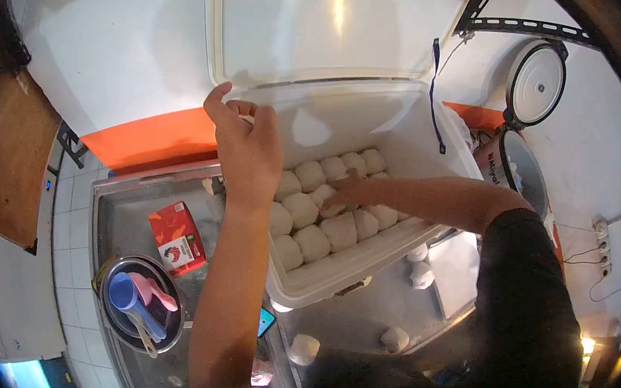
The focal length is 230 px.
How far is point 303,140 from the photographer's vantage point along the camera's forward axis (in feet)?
1.681

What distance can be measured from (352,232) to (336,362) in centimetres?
38.0

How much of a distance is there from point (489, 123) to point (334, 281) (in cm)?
130.9

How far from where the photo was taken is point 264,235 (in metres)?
0.235

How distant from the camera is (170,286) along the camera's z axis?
443mm

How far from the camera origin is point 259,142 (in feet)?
0.712

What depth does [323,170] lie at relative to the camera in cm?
63.1

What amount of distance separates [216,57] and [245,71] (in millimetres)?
56

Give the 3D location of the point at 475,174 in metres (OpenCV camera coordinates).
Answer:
(0.371, -0.040, 0.428)

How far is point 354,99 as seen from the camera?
17.68 inches

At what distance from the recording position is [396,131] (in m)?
0.606

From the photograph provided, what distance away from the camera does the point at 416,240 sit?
0.317 m

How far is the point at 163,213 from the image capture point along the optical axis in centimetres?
51.0

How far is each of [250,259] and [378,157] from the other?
55.8 centimetres

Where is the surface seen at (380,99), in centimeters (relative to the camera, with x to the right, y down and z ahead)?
(15.6, -20.8, 47.3)

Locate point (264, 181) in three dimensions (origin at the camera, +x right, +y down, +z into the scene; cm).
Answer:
(-4.4, -1.2, 22.1)
